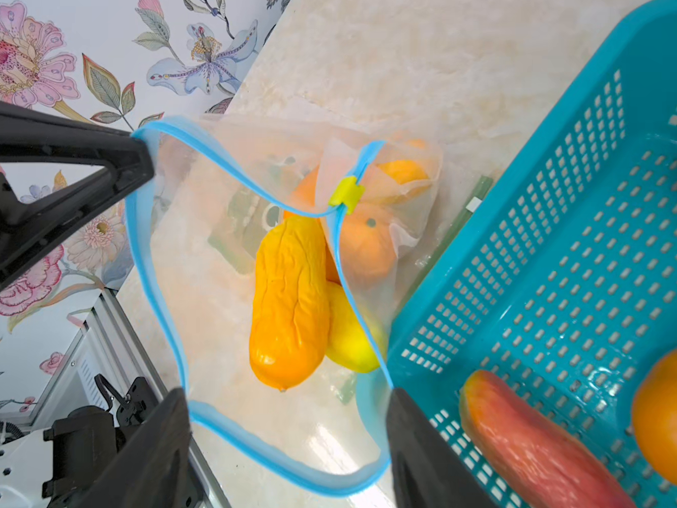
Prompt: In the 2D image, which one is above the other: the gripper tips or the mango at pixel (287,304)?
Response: The mango at pixel (287,304).

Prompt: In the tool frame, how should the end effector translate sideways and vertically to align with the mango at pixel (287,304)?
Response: Left by 0.5 cm and down by 6.2 cm.

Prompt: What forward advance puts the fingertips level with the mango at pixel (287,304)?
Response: About 11.8 cm.

